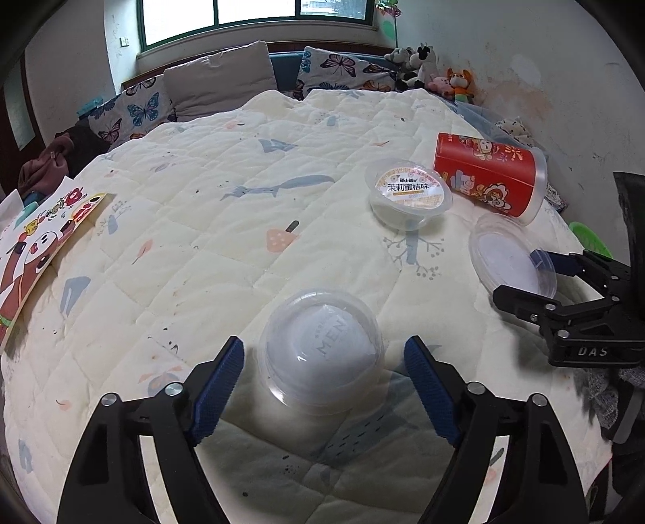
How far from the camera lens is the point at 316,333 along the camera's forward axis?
13.9cm

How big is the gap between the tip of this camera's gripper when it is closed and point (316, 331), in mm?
10

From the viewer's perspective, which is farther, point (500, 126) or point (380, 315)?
point (500, 126)

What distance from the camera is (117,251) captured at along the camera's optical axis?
173mm

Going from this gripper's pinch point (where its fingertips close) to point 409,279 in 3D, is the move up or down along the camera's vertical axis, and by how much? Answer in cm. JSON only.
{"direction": "up", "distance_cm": 3.1}

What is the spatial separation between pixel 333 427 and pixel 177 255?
0.532 feet

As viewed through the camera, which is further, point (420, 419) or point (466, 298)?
point (466, 298)

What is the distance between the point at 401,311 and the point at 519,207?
0.17m

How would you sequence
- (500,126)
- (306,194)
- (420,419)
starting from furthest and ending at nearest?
(500,126), (306,194), (420,419)

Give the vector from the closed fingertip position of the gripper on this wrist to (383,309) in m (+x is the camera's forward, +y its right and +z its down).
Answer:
(0.019, 0.039, -0.013)

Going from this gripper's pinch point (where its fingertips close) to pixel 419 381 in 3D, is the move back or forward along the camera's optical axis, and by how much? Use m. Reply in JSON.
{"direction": "back", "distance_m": 0.035}

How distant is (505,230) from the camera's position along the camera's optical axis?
0.20 m

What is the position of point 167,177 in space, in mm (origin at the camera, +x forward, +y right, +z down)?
(235, -180, -114)

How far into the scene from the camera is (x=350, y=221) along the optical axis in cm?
19.2

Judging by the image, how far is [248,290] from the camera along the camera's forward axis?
0.15m

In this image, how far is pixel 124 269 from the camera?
0.16m

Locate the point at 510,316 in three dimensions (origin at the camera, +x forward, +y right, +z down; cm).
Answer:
(14.7, 14.3, 3.2)

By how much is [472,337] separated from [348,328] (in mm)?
84

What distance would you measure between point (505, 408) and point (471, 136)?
18.44 inches

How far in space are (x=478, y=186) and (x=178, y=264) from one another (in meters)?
0.27

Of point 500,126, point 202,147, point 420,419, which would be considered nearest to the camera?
point 420,419

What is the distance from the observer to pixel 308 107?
356 millimetres

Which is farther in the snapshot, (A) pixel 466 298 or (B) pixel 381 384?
(A) pixel 466 298

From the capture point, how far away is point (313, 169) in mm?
237

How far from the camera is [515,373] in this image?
0.396 ft

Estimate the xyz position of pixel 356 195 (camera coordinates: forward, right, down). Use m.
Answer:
(0.212, 0.031, -0.070)

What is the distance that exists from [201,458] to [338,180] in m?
0.24
